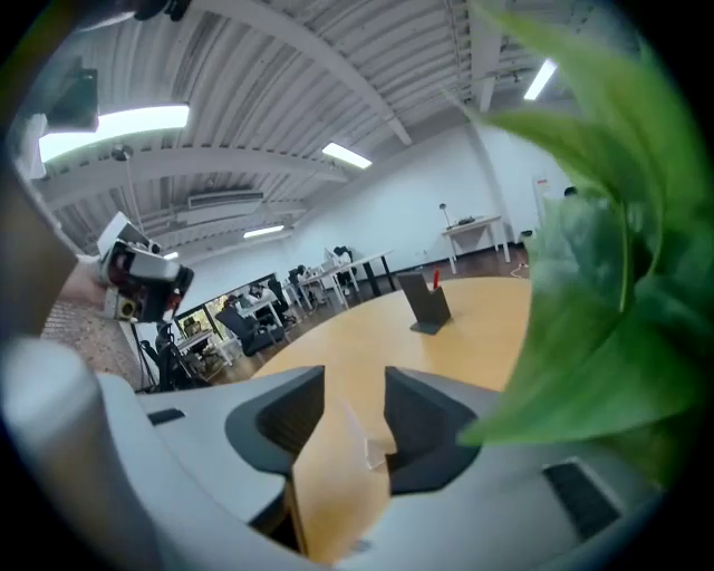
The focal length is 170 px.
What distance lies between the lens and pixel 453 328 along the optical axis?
0.377 metres

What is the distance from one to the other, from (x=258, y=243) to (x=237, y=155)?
13.195 ft

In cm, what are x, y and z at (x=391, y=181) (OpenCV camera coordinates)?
(80.2, -230.0, 340.9)

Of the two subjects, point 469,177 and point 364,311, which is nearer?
point 364,311

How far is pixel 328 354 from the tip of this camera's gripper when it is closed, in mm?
444

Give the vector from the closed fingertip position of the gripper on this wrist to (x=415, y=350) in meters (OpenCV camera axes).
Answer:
(0.148, 0.106, 0.261)

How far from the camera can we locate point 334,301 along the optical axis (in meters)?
4.302

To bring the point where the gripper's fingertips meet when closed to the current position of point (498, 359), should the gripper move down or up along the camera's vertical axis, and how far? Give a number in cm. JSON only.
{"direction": "down", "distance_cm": 8.6}

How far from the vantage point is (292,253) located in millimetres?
5944

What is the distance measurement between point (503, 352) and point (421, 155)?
398.7 cm

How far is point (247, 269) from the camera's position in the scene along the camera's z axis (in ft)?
16.330

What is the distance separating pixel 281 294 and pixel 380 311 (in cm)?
365.0

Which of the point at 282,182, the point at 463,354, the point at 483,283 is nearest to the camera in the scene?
the point at 463,354

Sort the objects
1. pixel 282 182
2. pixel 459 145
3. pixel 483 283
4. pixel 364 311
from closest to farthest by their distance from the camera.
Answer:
pixel 483 283 < pixel 364 311 < pixel 459 145 < pixel 282 182

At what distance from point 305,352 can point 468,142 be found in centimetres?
420.7

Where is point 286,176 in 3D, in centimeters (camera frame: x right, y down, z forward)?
(-148.0, -228.2, 310.3)

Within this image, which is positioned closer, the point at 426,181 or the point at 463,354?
the point at 463,354

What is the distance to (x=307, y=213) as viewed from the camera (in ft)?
16.121

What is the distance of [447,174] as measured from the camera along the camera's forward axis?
279.6 centimetres

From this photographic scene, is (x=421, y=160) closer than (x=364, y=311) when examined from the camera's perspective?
No

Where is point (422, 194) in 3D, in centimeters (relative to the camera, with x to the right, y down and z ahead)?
(142.8, -189.7, 321.6)

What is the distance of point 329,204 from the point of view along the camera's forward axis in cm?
442.2

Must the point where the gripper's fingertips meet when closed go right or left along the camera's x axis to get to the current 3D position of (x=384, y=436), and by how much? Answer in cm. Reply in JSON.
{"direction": "right", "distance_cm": 5.1}

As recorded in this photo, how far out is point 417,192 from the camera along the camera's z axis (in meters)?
3.241

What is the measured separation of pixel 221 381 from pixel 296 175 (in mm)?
4283

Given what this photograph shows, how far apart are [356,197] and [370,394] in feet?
14.355

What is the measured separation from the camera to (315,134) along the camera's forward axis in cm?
217.0
